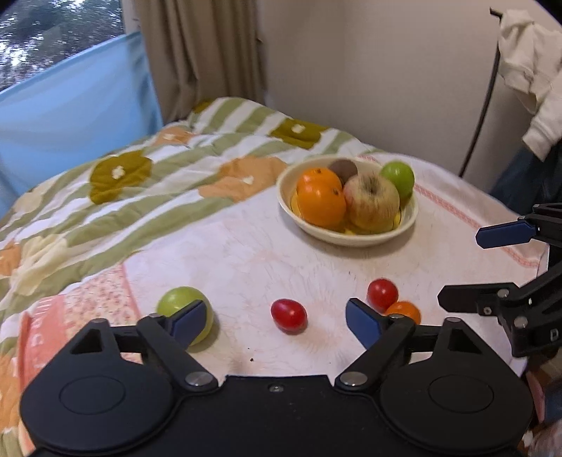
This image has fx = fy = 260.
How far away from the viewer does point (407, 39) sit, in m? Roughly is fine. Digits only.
0.64

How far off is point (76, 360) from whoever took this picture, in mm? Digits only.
56

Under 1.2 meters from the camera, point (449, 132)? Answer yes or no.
yes

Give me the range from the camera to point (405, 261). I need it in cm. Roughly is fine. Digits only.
29

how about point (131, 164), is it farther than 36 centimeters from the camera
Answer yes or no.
yes

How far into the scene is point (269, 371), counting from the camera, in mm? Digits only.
213

